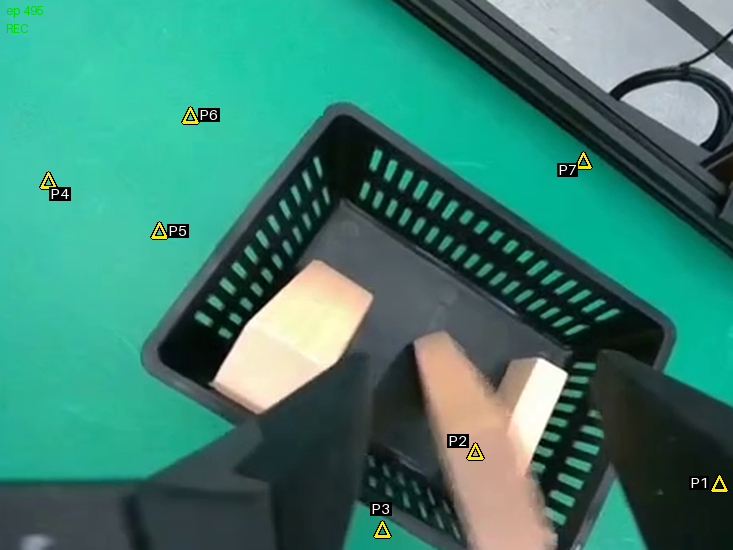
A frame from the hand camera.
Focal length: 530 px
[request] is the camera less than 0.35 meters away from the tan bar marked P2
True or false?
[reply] True.
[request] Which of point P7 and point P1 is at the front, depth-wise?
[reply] Point P1.
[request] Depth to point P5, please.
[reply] 0.228 meters.
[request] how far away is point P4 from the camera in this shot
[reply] 0.229 meters.
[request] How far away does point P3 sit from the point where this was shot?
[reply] 0.210 meters.
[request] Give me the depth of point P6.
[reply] 0.240 meters.
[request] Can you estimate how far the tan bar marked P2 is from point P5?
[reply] 0.154 meters.
